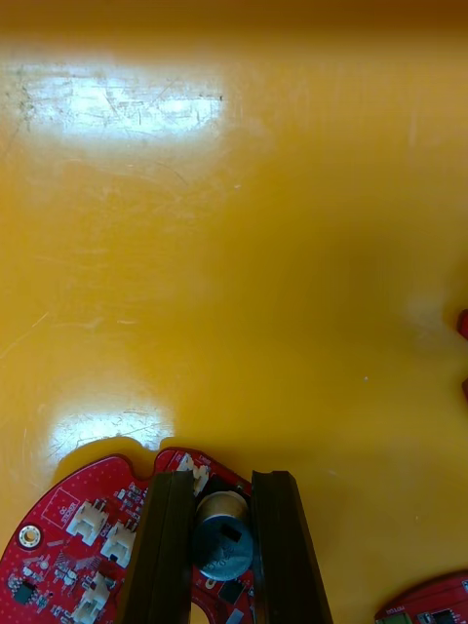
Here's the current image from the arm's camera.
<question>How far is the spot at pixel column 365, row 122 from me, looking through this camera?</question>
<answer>8.1 cm</answer>
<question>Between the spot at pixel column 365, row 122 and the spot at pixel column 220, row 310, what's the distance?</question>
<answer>5.3 cm</answer>
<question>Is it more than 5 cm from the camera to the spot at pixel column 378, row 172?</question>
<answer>yes</answer>
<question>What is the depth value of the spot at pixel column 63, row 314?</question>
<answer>10.0 cm</answer>
